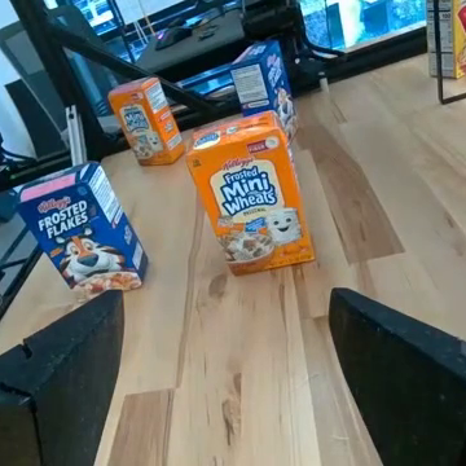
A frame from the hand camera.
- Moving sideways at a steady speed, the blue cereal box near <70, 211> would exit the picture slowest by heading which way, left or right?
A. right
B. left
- A.
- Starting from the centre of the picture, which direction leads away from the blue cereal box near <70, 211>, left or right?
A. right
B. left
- A.
